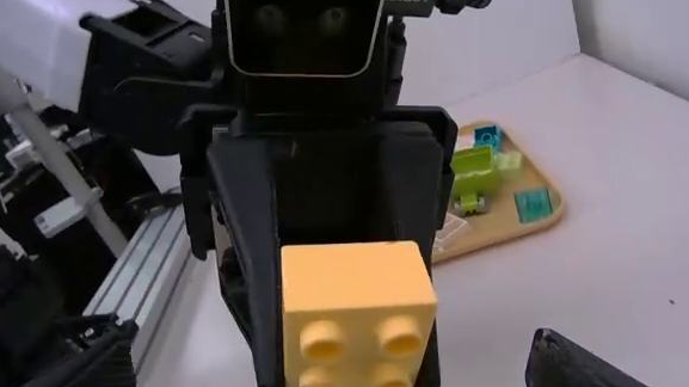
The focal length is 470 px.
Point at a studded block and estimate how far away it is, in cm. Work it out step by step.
Location: (358, 318)
Edges: (283, 326), (434, 321)
Size in pixels = √((434 − 283)² + (326 − 321)²) = 151 px
Real size ≈ 3.1 cm
Distance from the camera = focal length × real size / size in pixels = 470 × 3.1 / 151 = 9.6 cm
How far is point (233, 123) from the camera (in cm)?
16.1
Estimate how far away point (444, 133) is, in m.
0.18
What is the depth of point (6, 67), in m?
0.24
